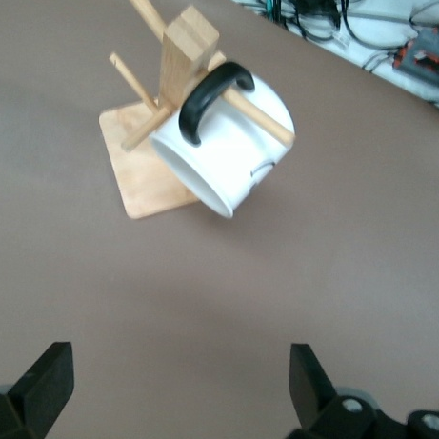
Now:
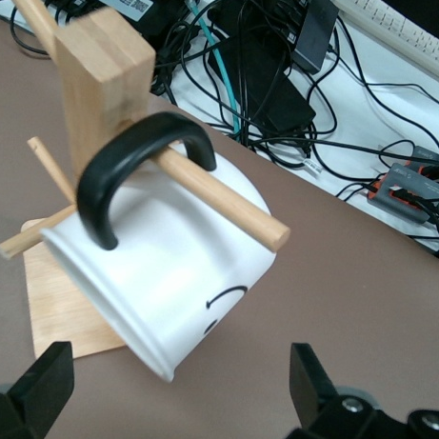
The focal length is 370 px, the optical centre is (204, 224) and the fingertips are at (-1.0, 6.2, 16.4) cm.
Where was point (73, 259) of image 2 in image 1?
[177, 152]
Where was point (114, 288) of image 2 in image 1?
[200, 169]
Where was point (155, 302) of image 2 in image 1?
[222, 175]
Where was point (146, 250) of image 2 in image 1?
[216, 144]
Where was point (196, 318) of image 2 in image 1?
[245, 181]
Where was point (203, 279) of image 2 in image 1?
[248, 157]
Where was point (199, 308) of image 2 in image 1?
[246, 175]
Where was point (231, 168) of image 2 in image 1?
[263, 89]
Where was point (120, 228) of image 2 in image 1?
[201, 133]
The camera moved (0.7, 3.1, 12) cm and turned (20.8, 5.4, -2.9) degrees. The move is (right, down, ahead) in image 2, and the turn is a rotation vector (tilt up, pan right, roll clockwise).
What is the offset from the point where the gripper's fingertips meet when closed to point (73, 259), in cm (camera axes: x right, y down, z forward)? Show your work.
In image 1: (177, 152)
Lens distortion: small
Without the rotation = (177, 152) rotated by (-20.8, -5.4, 2.9) degrees = (142, 286)
Disparity in x = 142 - 73 = 69 px
Pixels from centre = 142 - 204 = -62 px
Depth = (focal length * move right - pixels from centre * move ahead) / disparity = (370 * 0.7 - (-62) * 12) / 69 = (259 - (-744)) / 69 = 1003 / 69 = 14.5 cm
Right of the camera = (x - centre x) * depth / focal length = (73 - 204) * 14.5 / 370 = -5.1 cm
Down from the camera = (y - centre y) * depth / focal length = (259 - 224) * 14.5 / 370 = 1.4 cm
From the fingertips = (right, down, depth) - fingertips = (-5.1, 1.4, 14.5) - (-1.0, 6.2, 16.4) = (-4.1, -4.8, -1.9) cm
Would closing now pinch that exact spot? no
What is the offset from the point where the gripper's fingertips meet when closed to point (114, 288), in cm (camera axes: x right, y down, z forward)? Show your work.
In image 1: (200, 169)
Lens distortion: small
Without the rotation = (200, 169) rotated by (-20.8, -5.4, 2.9) degrees = (164, 304)
Disparity in x = 164 - 114 = 50 px
Pixels from centre = 164 - 204 = -40 px
Depth = (focal length * move right - pixels from centre * move ahead) / disparity = (370 * 0.7 - (-40) * 12) / 50 = (259 - (-480)) / 50 = 739 / 50 = 14.8 cm
Right of the camera = (x - centre x) * depth / focal length = (114 - 204) * 14.8 / 370 = -3.6 cm
Down from the camera = (y - centre y) * depth / focal length = (288 - 224) * 14.8 / 370 = 2.6 cm
From the fingertips = (right, down, depth) - fingertips = (-3.6, 2.6, 14.8) - (-1.0, 6.2, 16.4) = (-2.6, -3.6, -1.6) cm
Would closing now pinch that exact spot? no
